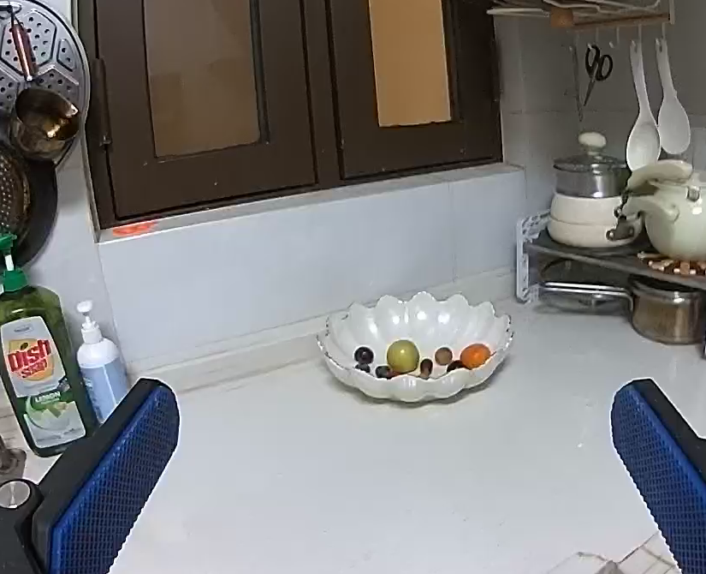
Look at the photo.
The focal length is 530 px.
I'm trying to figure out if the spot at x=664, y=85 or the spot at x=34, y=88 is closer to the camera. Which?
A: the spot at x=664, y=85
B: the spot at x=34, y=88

B

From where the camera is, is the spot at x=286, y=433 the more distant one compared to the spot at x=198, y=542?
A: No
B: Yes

B

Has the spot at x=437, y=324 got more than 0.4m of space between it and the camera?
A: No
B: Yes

B

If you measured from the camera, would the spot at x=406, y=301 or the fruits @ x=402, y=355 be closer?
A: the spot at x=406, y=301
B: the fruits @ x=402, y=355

B

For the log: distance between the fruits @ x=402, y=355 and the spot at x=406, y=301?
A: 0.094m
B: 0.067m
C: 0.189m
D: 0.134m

C

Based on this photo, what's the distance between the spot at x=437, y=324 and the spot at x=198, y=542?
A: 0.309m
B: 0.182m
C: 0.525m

C

